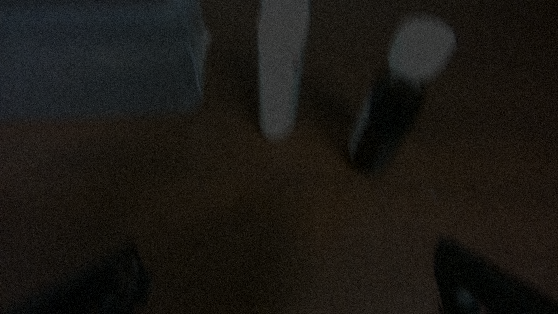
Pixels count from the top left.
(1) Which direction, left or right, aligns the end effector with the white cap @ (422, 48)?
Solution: right
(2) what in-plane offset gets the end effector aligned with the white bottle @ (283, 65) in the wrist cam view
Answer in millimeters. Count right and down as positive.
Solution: [+4, -48]
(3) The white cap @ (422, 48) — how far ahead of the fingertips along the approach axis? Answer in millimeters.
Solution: 88
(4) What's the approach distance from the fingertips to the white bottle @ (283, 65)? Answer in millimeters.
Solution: 120
